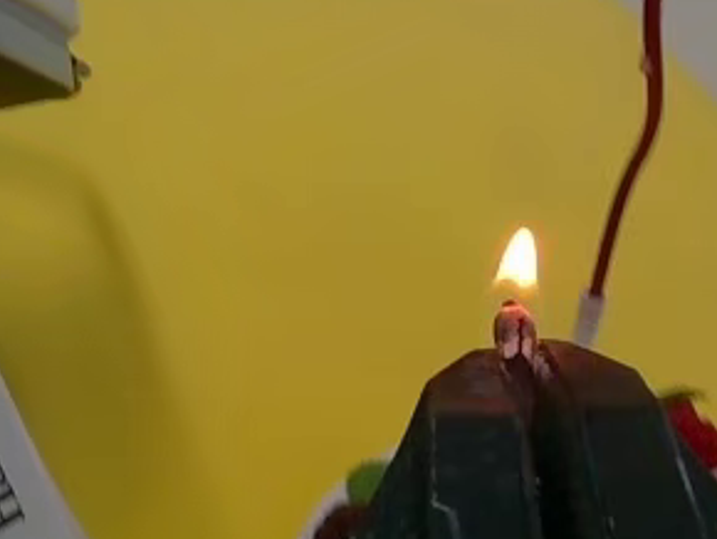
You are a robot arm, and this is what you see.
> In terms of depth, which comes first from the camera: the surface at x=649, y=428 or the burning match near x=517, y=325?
The surface at x=649, y=428.
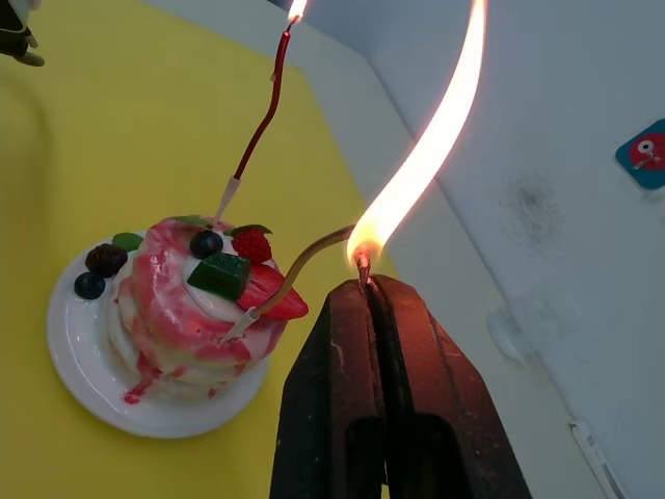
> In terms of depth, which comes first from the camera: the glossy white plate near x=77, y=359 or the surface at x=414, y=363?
The surface at x=414, y=363.
